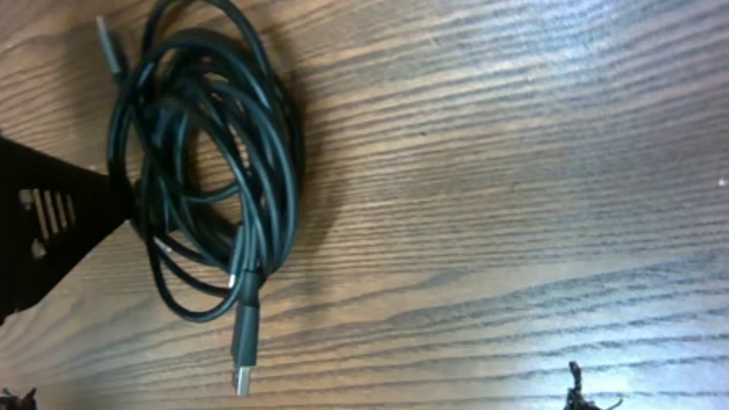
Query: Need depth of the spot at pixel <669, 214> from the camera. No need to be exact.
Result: 0.18m
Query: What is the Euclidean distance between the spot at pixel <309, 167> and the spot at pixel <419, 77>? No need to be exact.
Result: 0.06m
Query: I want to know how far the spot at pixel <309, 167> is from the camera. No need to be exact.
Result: 0.23m
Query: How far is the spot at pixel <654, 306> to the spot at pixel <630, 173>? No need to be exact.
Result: 0.05m
